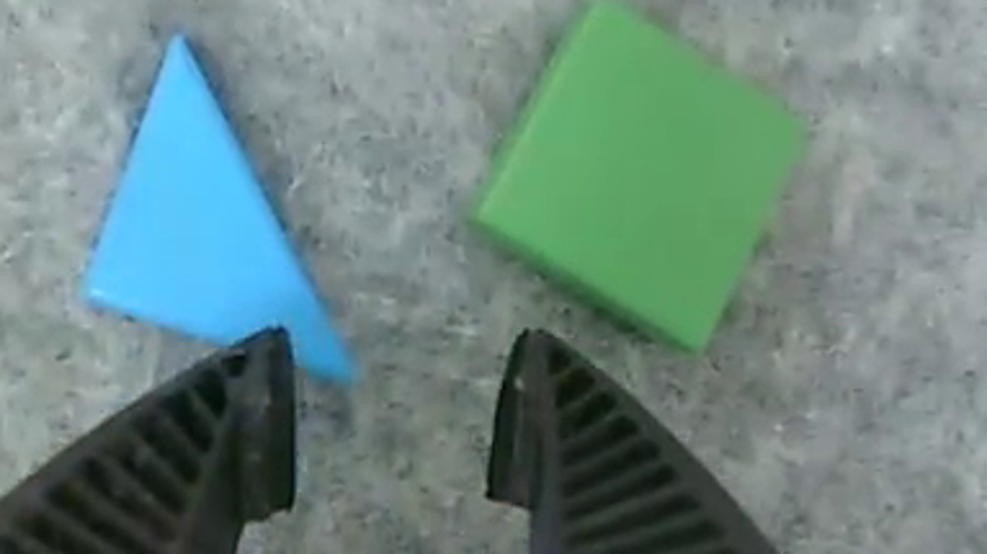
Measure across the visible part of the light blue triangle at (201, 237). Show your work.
True size ~ 2.4 cm
Opposite edges: (87, 296), (268, 204)
Size in the image = sqrt((268 - 87)**2 + (296 - 204)**2) = 203 px
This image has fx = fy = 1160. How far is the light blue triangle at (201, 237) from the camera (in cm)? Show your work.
Distance = focal length * true size / size in the image = 1160 * 2.4 / 203 = 13.7 cm
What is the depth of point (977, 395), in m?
0.17
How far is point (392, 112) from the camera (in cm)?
15.7
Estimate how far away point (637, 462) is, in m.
0.11
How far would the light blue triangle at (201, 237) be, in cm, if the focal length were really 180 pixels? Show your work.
Distance = focal length * true size / size in the image = 180 * 2.4 / 203 = 2.1 cm
